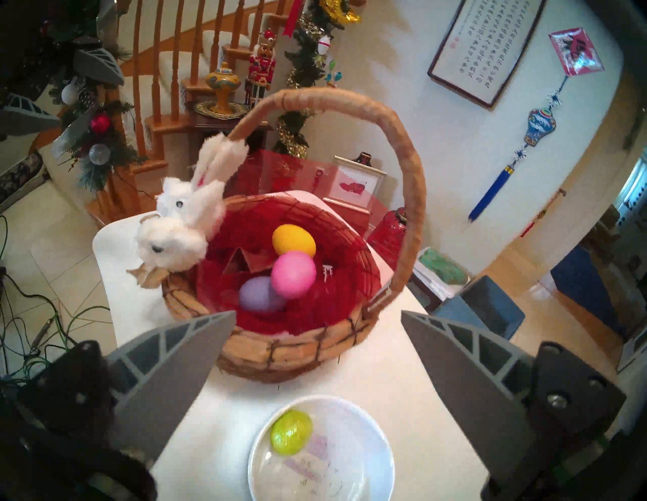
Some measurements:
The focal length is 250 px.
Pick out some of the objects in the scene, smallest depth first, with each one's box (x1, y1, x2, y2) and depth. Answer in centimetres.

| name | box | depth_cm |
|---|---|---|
| wicker basket | [162, 88, 426, 383] | 18.8 |
| white plush bunny | [136, 134, 248, 277] | 20.0 |
| yellow-green egg | [270, 409, 313, 456] | 20.8 |
| pink egg | [271, 251, 316, 299] | 21.2 |
| white bowl | [248, 395, 395, 501] | 23.2 |
| purple egg | [239, 276, 286, 313] | 23.5 |
| yellow egg | [272, 224, 316, 258] | 25.8 |
| red christmas ornament | [89, 112, 112, 135] | 66.0 |
| red nutcracker figurine | [245, 29, 276, 109] | 87.8 |
| blue tassel hanging ornament | [468, 75, 568, 223] | 88.1 |
| framed calligraphy | [428, 0, 546, 109] | 89.0 |
| blue plastic bin | [433, 275, 525, 340] | 137.6 |

